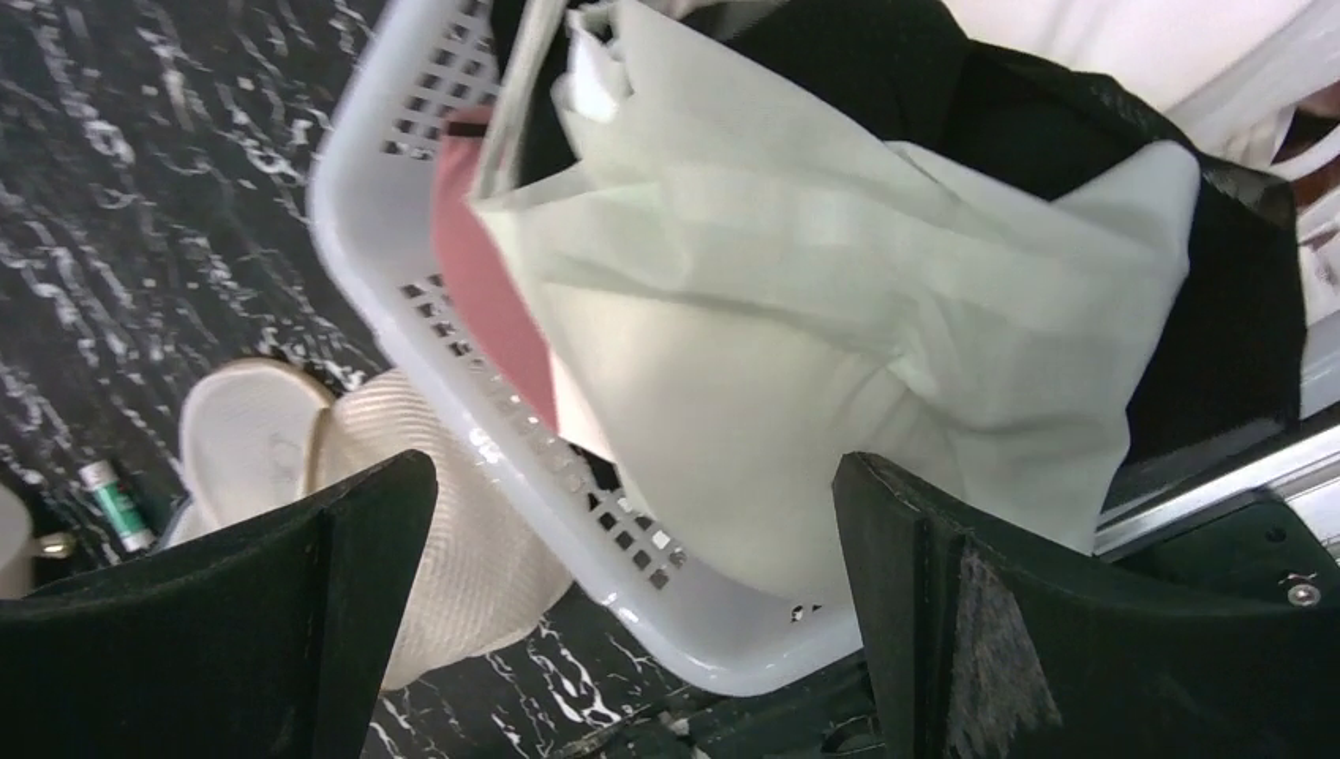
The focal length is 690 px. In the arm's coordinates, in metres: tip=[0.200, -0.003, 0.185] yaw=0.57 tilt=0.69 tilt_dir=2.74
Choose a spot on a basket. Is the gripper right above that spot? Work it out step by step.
Basket: pixel (741, 641)
Where the gripper would land: (685, 419)
Gap right in the image: about 0.000 m
Gap up in the image: about -0.114 m
Image right, in the arm's axes = (cos(yaw), sin(yaw)) = (cos(0.57), sin(0.57)) = (0.842, 0.540)
Image up, in the arm's axes = (-sin(yaw), cos(yaw)) = (-0.540, 0.842)
Move = gap right * image right + gap up * image up = 0.000 * (0.842, 0.540) + (-0.114) * (-0.540, 0.842) = (0.062, -0.096) m
Target = tip + move = (0.200, -0.003) + (0.062, -0.096) = (0.262, -0.099) m
Length of the move = sqrt(0.062^2 + (-0.096)^2) = 0.114 m
Lined up (within 0.02 m)? 0.114 >= 0.02, so no
